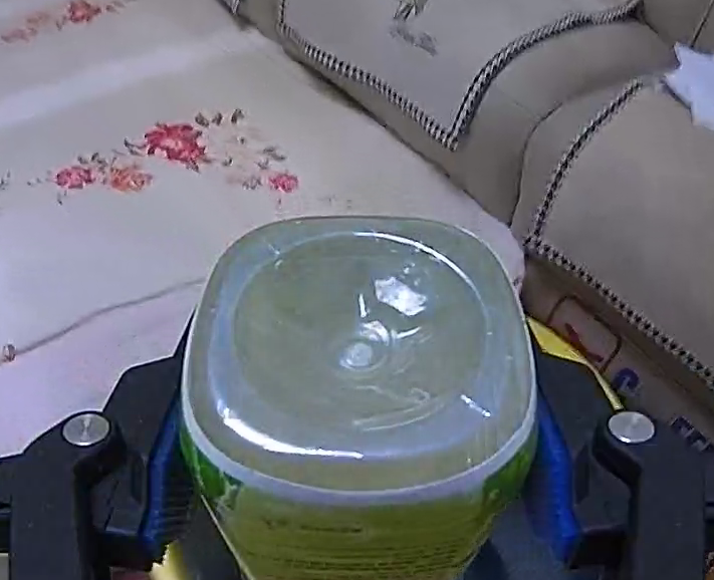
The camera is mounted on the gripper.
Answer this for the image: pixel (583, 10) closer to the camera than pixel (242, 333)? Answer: No
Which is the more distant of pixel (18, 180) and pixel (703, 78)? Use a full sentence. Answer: For pixel (18, 180) versus pixel (703, 78), the deeper object is pixel (18, 180).
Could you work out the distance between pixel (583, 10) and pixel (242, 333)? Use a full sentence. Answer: As the crow flies, pixel (583, 10) to pixel (242, 333) is 44.9 inches.
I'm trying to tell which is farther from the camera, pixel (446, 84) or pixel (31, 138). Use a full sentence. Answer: In this photo, of pixel (446, 84) and pixel (31, 138), the more distant one is pixel (31, 138).
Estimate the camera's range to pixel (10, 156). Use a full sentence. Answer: Seen from the camera, pixel (10, 156) lies at a depth of 42.0 inches.
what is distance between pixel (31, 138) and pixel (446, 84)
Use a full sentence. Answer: The direct distance between pixel (31, 138) and pixel (446, 84) works out to 32.5 inches.
